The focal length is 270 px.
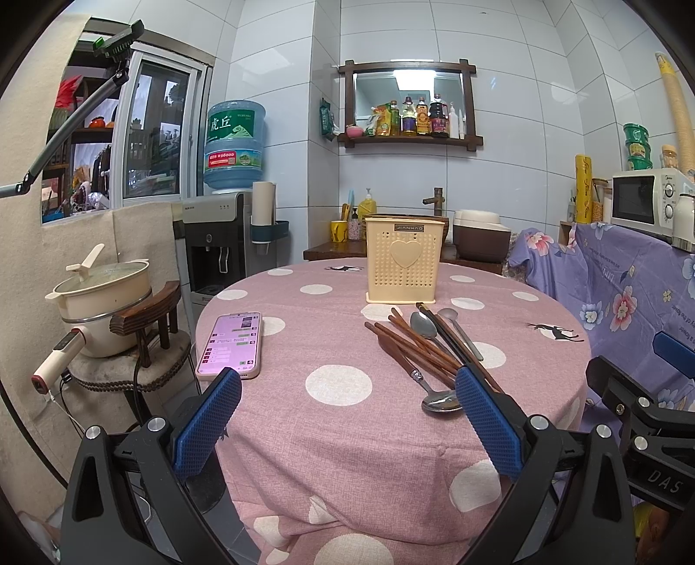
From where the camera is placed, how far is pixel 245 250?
952 millimetres

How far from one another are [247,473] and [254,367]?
119 millimetres

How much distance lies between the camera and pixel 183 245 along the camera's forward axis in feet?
3.261

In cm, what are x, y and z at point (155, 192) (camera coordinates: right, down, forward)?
(-83.0, -42.7, 87.0)

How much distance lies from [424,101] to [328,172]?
660 millimetres

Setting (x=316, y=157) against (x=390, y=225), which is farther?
(x=316, y=157)

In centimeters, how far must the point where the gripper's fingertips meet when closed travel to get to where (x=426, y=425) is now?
13.1

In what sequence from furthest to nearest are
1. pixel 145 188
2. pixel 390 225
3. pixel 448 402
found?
1. pixel 145 188
2. pixel 390 225
3. pixel 448 402

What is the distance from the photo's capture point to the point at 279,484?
0.595ft

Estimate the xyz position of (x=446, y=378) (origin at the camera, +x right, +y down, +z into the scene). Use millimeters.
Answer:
(105, 93, 261)

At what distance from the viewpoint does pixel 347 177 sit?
4.577 ft

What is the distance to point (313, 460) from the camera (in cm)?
18.5

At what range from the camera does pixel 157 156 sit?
853 millimetres

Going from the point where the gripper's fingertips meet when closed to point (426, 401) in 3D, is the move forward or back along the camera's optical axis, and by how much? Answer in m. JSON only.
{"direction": "forward", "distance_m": 0.098}

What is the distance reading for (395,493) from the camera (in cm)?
16.4

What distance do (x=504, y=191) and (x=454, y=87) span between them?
0.653m

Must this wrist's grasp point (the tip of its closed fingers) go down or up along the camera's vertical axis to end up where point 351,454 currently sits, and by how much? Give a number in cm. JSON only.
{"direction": "down", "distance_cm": 9.5}

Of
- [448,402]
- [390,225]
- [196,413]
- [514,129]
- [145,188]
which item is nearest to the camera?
[196,413]

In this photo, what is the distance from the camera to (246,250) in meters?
0.958

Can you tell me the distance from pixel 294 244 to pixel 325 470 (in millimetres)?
1068

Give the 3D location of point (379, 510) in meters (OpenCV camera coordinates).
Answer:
(0.025, 0.173, 0.158)

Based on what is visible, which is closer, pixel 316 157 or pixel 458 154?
pixel 316 157

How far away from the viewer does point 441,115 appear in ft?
3.447

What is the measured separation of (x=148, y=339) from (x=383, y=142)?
1.363m

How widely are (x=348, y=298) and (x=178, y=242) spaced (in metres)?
0.894

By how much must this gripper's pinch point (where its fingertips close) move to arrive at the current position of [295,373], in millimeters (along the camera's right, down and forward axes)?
(-59, 57, 155)

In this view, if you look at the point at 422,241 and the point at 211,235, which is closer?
the point at 422,241
